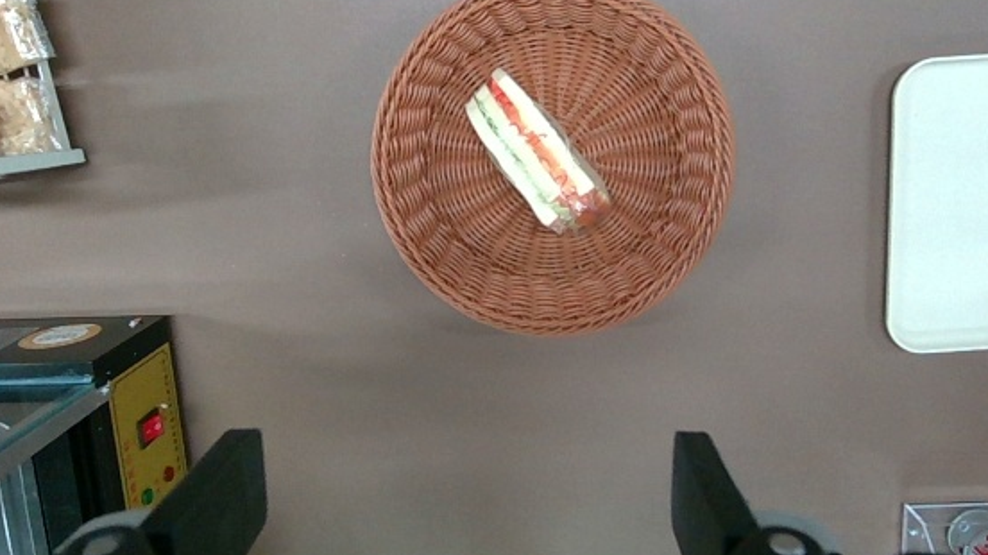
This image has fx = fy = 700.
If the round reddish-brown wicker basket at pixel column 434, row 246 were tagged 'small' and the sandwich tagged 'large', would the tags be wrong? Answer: Yes
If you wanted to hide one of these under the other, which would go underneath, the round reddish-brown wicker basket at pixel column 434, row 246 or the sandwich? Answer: The sandwich
